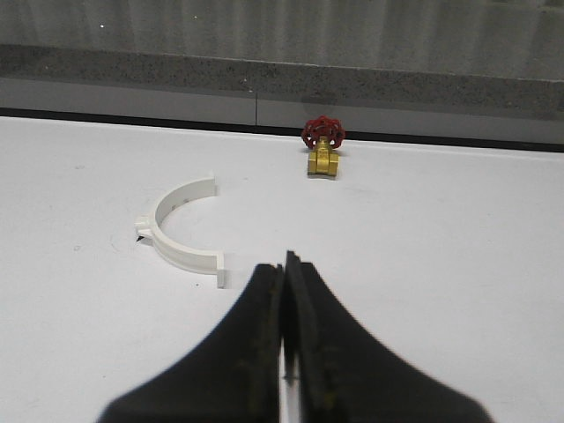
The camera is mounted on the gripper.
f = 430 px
(1) What's nearer the camera in this picture, pixel (x=256, y=373) or pixel (x=215, y=315)?
Solution: Pixel (x=256, y=373).
(2) Please identify which of pixel (x=133, y=105) and pixel (x=506, y=204) is nearest the camera.
Solution: Pixel (x=506, y=204).
(3) For pixel (x=340, y=89) and pixel (x=382, y=240), how much farther from the camera is the first? Report lengths in centimeters. A rough figure will do. Don't use digits.
Solution: Thirteen centimetres.
(4) How far apart are pixel (x=215, y=315) and pixel (x=506, y=204) in real space, point to point? Report lengths in centimeters. A rough figure will do. Don't use digits.
Solution: Thirty-three centimetres.
